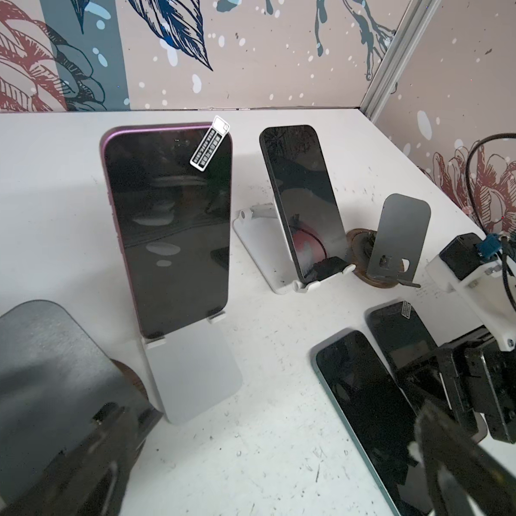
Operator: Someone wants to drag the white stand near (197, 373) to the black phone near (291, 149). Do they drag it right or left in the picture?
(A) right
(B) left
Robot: (A) right
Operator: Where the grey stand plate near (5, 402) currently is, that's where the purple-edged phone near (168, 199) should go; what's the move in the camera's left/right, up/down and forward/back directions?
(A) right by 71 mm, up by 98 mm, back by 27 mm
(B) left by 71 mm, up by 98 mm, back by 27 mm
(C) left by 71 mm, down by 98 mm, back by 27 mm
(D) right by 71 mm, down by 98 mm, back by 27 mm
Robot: (C) left by 71 mm, down by 98 mm, back by 27 mm
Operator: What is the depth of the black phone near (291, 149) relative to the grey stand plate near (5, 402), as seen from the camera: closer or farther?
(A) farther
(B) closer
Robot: (A) farther
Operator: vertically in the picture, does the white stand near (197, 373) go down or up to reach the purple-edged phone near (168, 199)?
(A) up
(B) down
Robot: (A) up
